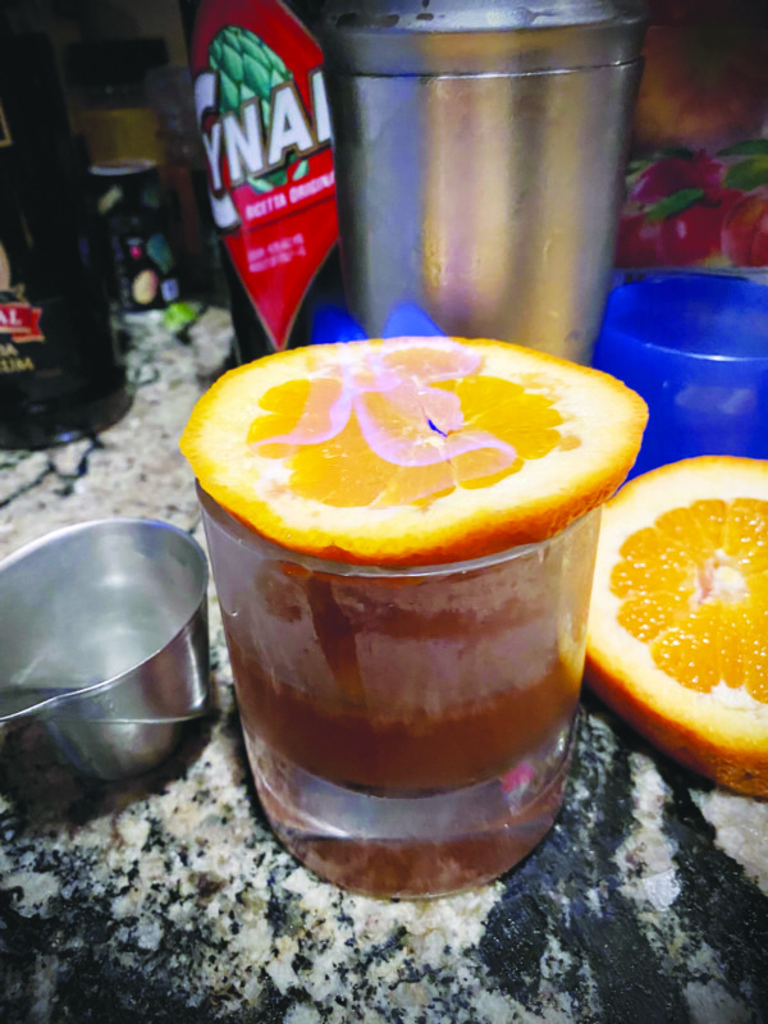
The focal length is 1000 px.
The glass rim length? I need it in cm. Use a full sentence.
Answer:
Measured end to end, the glass rim is approximately 7.1 cm.
width of the short rocks glass? I need it in cm. Use a full sentence.
Answer:
The true width of the short rocks glass is 7.5 cm.
Nearer to camera: the glass rim, or the thick glass base? Use a full sentence.
Answer:
Looking at the glass rim and the thick glass base, the camera sits closer to the glass rim.
Actual length of the halved orange @ (412,446), please. I need it in cm. Use a full sentence.
Answer:
Physically, the halved orange @ (412,446) is about 8.8 cm in length.
How far away does the short rocks glass sit from the point where this was shot? I need it in cm. Use a full sentence.
Answer:
The short rocks glass appears at a camera distance of 19.1 cm.
